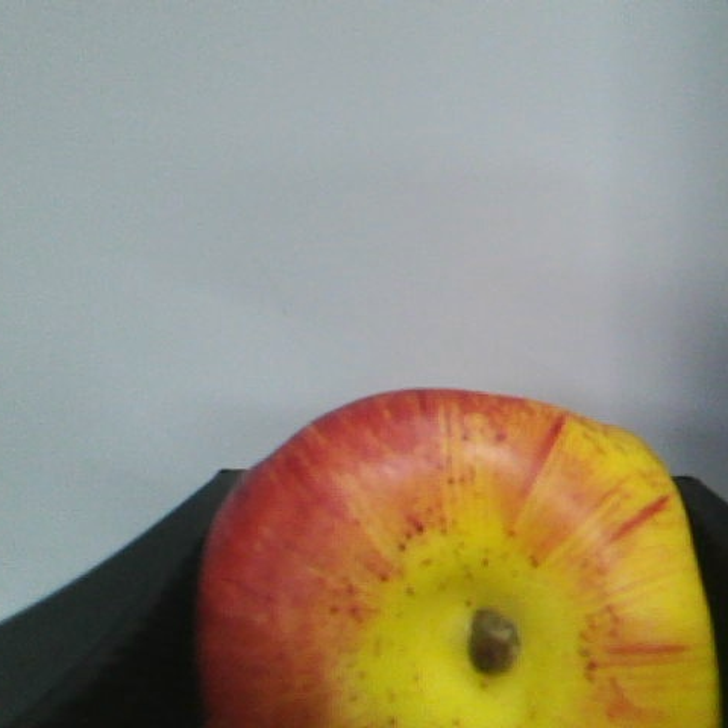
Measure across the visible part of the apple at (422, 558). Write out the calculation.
True size ≈ 5.7 cm
Opposite edges: (203, 558), (695, 558)
Apparent size = 695 - 203 = 492 px
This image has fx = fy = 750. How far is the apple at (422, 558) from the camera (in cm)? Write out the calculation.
Depth = focal length * true size / apparent size = 750 * 5.7 / 492 = 8.7 cm
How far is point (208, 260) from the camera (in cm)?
15.6
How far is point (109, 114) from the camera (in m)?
0.151
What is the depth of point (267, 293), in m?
0.156
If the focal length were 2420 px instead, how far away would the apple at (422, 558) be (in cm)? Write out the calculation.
Depth = focal length * true size / apparent size = 2420 * 5.7 / 492 = 28.0 cm
